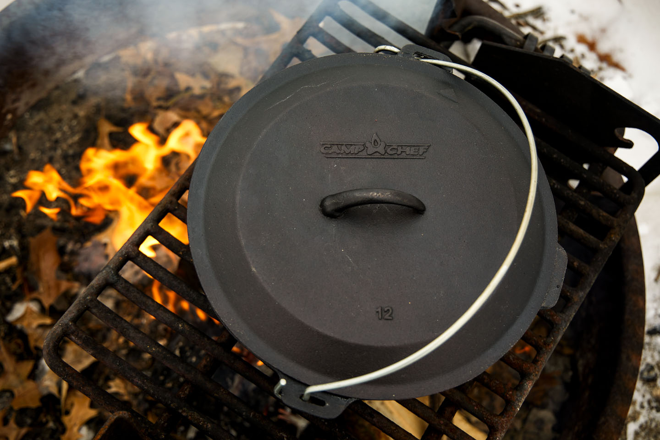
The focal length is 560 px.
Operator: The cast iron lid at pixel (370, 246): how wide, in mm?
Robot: 332 mm
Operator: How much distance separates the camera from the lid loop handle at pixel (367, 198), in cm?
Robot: 43.7 cm
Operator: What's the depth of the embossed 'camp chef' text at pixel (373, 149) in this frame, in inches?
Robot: 19.4 in
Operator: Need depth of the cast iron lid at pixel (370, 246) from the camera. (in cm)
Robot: 47.4 cm
